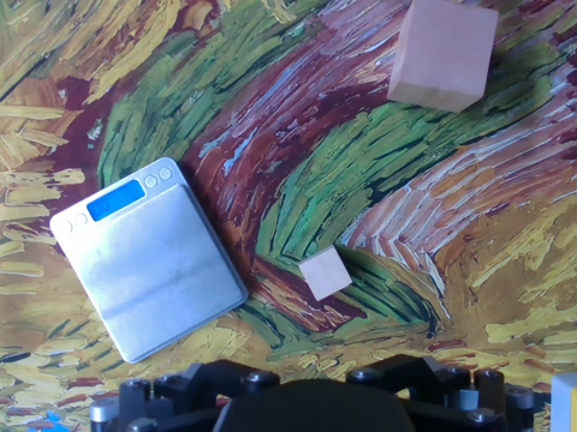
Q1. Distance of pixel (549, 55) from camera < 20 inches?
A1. Yes

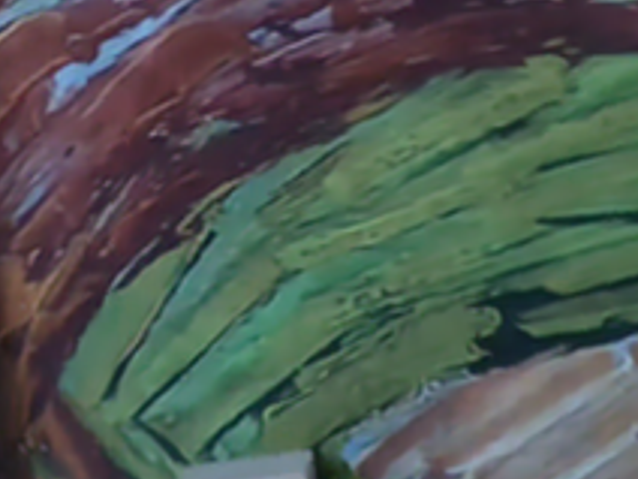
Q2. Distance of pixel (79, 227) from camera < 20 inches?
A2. Yes

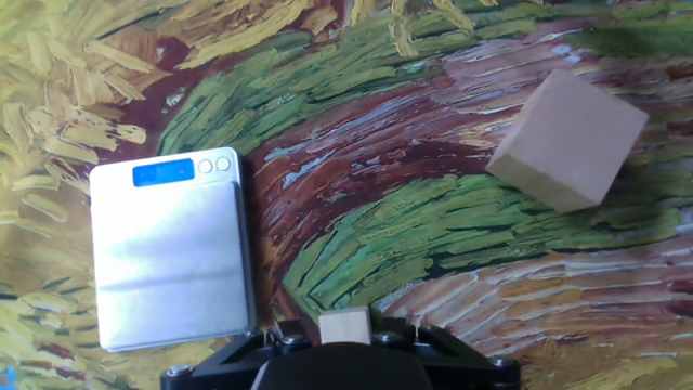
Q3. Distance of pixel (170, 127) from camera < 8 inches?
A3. No

